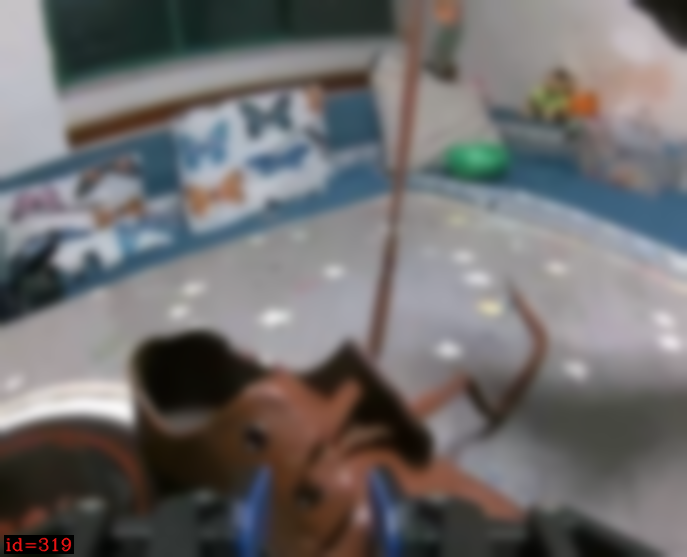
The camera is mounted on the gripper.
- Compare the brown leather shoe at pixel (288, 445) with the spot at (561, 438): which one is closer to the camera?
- The brown leather shoe at pixel (288, 445)
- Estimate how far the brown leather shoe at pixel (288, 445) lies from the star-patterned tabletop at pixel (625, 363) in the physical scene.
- Approximately 0.28 m
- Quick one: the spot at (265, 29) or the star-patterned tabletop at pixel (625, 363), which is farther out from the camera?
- The spot at (265, 29)
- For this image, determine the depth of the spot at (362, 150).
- Approximately 2.27 m
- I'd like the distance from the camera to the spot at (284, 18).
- Approximately 2.77 m
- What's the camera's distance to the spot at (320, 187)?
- Approximately 1.99 m
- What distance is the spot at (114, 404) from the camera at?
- Approximately 0.35 m
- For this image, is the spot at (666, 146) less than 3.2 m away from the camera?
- Yes
